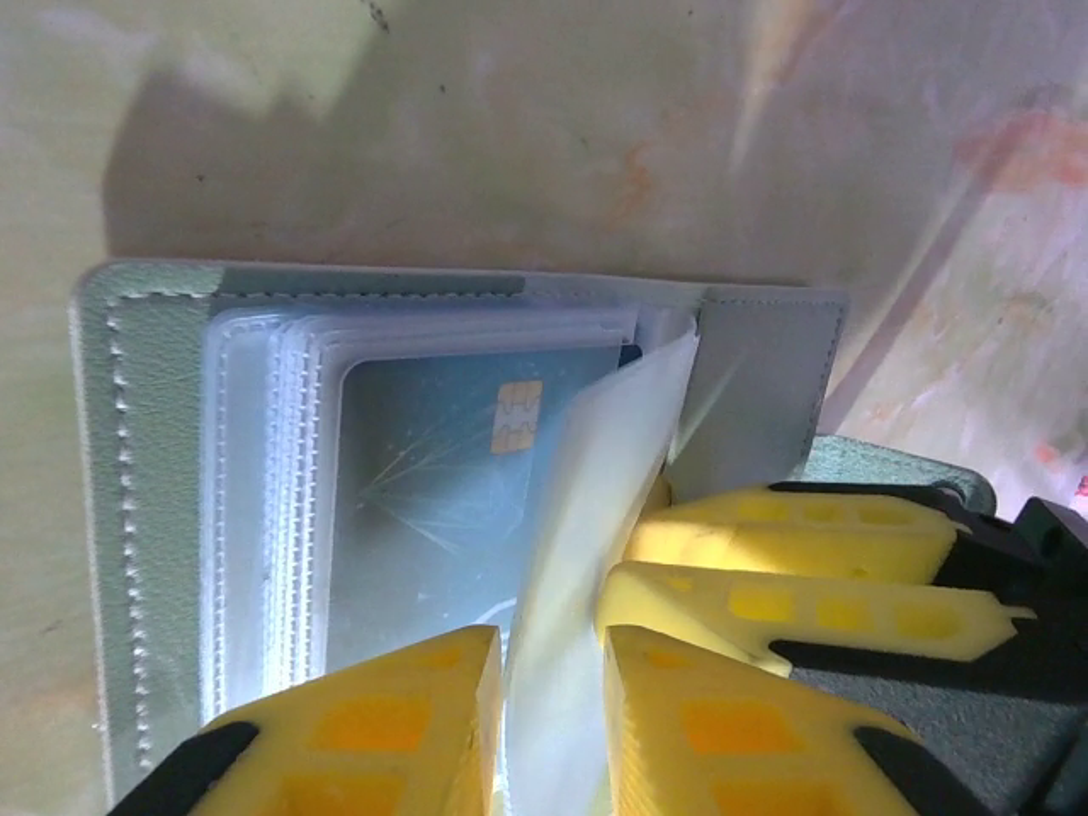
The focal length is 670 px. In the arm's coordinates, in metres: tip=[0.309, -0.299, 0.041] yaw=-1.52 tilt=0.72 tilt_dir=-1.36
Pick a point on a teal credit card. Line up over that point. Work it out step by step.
Teal credit card: at (425, 493)
Where the gripper would land: (489, 565)
Offset right in the picture ~ -0.010 m
Offset up in the picture ~ 0.018 m
Picture right, in the arm's axes = (cos(yaw), sin(yaw)) = (cos(-1.52), sin(-1.52)) = (0.051, -0.999)
Picture up, in the arm's axes = (-sin(yaw), cos(yaw)) = (0.999, 0.051)
Move = offset right * picture right + offset up * picture up = -0.010 * (0.051, -0.999) + 0.018 * (0.999, 0.051) = (0.017, 0.011) m
New position = tip + move = (0.309, -0.299) + (0.017, 0.011) = (0.326, -0.288) m
Distance to move = sqrt(0.017**2 + 0.011**2) = 0.02025 m
Lined up to begin with (within 0.02 m)? 0.02025 >= 0.02, so no
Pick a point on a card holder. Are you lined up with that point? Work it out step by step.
Card holder: at (145, 510)
Where the gripper would land: (489, 565)
Offset right in the picture ~ -0.043 m
Offset up in the picture ~ 0.024 m
Picture right, in the arm's axes = (cos(yaw), sin(yaw)) = (cos(-1.52), sin(-1.52)) = (0.051, -0.999)
Picture up, in the arm's axes = (-sin(yaw), cos(yaw)) = (0.999, 0.051)
Move = offset right * picture right + offset up * picture up = -0.043 * (0.051, -0.999) + 0.024 * (0.999, 0.051) = (0.022, 0.044) m
New position = tip + move = (0.309, -0.299) + (0.022, 0.044) = (0.331, -0.255) m
Distance to move = sqrt(0.022**2 + 0.044**2) = 0.049 m
Lined up (within 0.02 m)? 0.049 >= 0.02, so no
